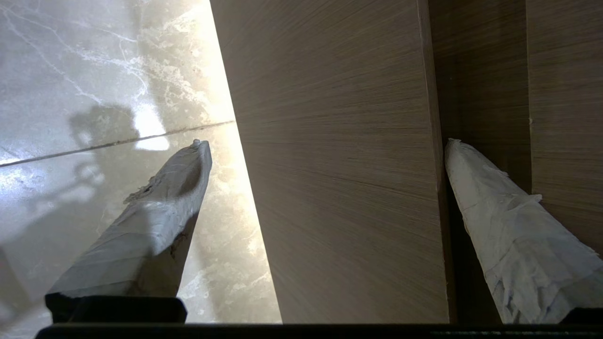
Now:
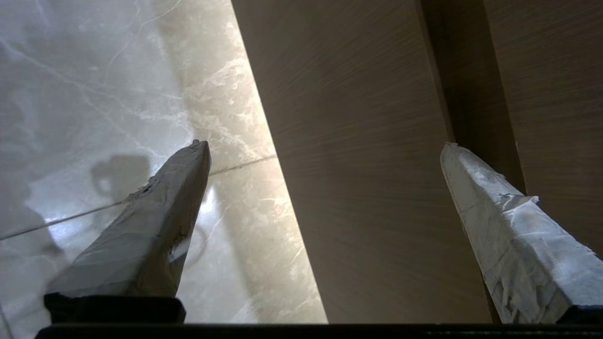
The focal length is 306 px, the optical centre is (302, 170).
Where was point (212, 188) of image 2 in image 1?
[167, 149]
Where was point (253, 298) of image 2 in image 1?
[206, 270]
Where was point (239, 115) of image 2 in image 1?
[204, 69]
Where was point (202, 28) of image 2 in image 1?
out of view
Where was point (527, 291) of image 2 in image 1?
on the gripper
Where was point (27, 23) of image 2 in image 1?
out of view
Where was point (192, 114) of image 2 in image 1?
[148, 62]
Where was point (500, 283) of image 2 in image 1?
on the gripper
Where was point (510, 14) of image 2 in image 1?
out of view
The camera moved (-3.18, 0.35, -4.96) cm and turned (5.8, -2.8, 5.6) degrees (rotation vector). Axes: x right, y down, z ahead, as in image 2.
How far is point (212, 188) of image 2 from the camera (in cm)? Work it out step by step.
Same point in image 1: (167, 149)
Lens distortion: small
Without the rotation = (167, 149) rotated by (-5.8, 2.8, -5.6) degrees = (185, 192)
Shift in x = 185 - 212 = -27 px
Pixels from centre = 185 - 302 = -117 px
Depth = (focal length × move right - pixels from centre × move ahead) / shift = (306 × (-3.18) - (-117) × (-4.96)) / (-27) = (-973.08 - 580.32) / (-27) = -1553.4 / (-27) = 57.5 cm
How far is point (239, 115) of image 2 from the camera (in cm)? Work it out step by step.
Same point in image 1: (204, 69)
Lens distortion: small
Without the rotation = (204, 69) rotated by (-5.8, 2.8, -5.6) degrees = (215, 112)
Shift in x = 215 - 239 = -24 px
Pixels from centre = 215 - 302 = -87 px
Depth = (focal length × move right - pixels from centre × move ahead) / shift = (306 × (-3.18) - (-87) × (-4.96)) / (-24) = (-973.08 - 431.52) / (-24) = -1404.6 / (-24) = 58.5 cm
